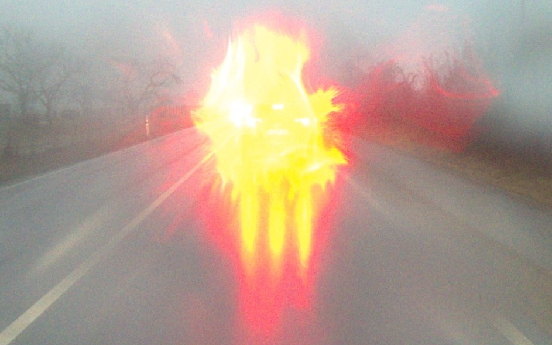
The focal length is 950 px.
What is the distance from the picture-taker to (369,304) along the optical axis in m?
7.34

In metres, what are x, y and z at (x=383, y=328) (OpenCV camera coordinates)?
(0.75, 1.04, 6.72)

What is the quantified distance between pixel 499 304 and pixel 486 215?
7.12m

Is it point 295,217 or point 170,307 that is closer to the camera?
point 170,307

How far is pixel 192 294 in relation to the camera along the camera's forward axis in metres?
7.57

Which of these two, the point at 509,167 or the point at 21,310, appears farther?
the point at 509,167

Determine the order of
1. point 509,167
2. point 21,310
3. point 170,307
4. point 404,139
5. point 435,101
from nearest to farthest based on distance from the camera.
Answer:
point 21,310 < point 170,307 < point 509,167 < point 435,101 < point 404,139

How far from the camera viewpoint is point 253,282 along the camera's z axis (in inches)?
322

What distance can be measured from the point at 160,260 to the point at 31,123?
25.6 metres

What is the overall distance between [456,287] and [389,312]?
63.1 inches

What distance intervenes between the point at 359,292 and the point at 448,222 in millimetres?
5624

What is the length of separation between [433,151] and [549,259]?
22.6 metres

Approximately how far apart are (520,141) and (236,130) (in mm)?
7455

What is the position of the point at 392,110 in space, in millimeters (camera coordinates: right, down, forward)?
(6283, -3156, 50783)

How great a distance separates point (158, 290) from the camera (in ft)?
25.6

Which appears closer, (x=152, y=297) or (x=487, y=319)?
(x=487, y=319)

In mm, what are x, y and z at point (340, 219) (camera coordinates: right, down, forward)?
(847, 584, 12375)

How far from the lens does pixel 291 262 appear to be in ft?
71.4

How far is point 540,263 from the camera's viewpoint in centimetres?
1018

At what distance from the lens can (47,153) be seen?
95.7 ft

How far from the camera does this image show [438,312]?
7154 mm

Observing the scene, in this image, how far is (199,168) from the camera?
22.4 meters

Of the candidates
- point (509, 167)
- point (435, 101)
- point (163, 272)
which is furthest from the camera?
point (435, 101)
